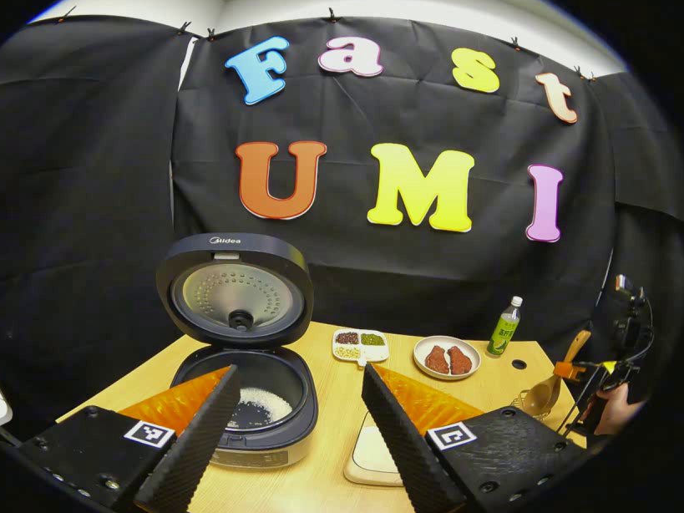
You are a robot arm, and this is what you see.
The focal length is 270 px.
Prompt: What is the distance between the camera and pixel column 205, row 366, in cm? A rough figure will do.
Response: approximately 35 cm

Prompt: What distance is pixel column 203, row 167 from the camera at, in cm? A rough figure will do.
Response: approximately 76 cm

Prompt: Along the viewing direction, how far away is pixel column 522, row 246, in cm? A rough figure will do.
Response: approximately 72 cm

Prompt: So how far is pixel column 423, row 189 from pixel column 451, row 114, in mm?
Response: approximately 303 mm

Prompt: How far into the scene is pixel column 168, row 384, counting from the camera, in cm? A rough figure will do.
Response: approximately 41 cm

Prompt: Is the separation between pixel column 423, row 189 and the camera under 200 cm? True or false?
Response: true

